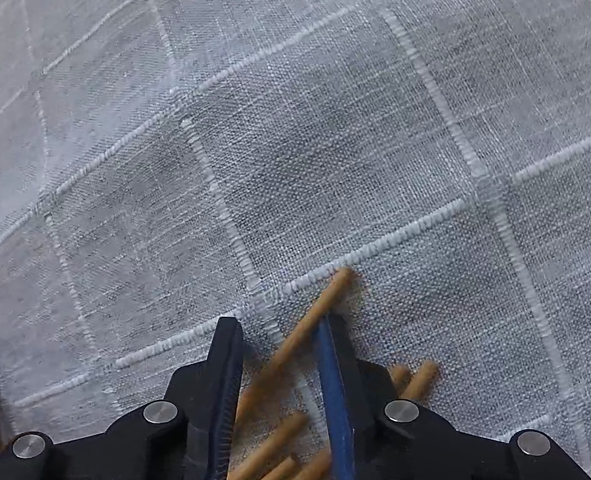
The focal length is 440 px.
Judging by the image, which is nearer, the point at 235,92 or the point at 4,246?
the point at 235,92

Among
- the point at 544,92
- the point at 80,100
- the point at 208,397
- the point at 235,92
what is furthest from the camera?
the point at 80,100

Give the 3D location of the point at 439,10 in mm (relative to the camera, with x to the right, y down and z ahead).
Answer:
(46, -71, 118)

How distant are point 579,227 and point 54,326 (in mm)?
188

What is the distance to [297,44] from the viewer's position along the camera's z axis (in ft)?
0.427

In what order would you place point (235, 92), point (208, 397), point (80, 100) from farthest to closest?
point (80, 100)
point (235, 92)
point (208, 397)

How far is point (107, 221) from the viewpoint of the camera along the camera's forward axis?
14.7 centimetres

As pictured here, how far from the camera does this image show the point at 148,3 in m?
0.152

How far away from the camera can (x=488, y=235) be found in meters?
0.114

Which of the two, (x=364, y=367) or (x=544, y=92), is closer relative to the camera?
(x=364, y=367)

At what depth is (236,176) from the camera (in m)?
0.133

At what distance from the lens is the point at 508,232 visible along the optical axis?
11.2 cm

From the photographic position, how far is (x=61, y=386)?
152 millimetres

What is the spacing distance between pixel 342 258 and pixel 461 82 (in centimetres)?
6.3

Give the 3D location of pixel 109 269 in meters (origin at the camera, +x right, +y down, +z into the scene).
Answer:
(-0.066, 0.011, 0.146)

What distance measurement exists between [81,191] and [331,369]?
11.9 centimetres

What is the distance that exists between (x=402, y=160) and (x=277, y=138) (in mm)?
38

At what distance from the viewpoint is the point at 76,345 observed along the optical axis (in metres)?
0.150

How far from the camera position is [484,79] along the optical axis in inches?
4.53

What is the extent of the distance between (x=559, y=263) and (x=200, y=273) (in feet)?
0.357

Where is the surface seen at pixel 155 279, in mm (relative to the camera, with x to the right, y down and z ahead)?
(-47, 13, 141)

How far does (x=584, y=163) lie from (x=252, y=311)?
0.109 metres

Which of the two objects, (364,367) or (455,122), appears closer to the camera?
(364,367)
